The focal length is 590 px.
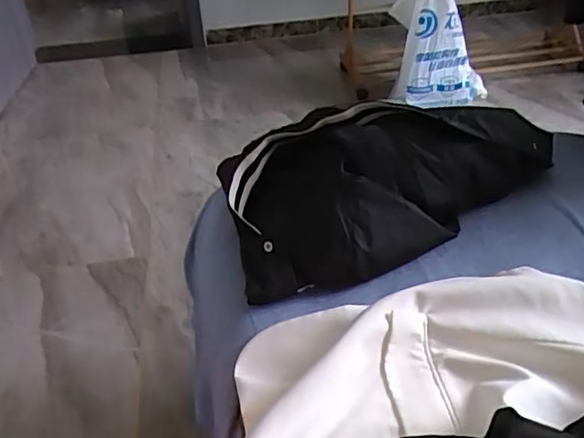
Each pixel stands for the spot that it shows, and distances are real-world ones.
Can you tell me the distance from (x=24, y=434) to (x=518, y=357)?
1007mm

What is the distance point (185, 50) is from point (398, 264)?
2331mm

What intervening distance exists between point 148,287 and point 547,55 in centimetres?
177.6

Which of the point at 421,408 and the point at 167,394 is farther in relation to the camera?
the point at 167,394

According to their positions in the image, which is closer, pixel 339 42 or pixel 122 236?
pixel 122 236

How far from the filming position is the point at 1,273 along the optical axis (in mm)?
1589

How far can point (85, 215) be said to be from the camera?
5.931 feet

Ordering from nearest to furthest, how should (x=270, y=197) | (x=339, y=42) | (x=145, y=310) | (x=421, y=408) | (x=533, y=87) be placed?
(x=421, y=408), (x=270, y=197), (x=145, y=310), (x=533, y=87), (x=339, y=42)

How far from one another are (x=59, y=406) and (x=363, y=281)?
2.778 ft

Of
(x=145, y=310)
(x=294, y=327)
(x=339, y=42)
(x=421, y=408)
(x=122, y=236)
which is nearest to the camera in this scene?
(x=421, y=408)

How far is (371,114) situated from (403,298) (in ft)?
0.902

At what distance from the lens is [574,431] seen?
535mm

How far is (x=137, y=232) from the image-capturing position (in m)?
1.726

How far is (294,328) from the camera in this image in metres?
0.687

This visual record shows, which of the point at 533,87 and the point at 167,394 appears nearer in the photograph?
the point at 167,394

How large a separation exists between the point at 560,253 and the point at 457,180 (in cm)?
16.6

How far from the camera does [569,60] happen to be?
7.494 ft

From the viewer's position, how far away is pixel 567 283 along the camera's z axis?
70.6 centimetres

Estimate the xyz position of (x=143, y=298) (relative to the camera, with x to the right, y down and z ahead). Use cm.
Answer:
(-36.7, 19.6, 146.3)

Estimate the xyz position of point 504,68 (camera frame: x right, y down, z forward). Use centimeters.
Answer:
(82.6, -58.3, 229.1)

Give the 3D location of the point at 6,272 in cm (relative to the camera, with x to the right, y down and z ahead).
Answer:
(-76.6, 14.2, 159.3)

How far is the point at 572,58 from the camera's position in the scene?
7.497 feet

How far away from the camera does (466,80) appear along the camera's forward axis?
81.75 inches
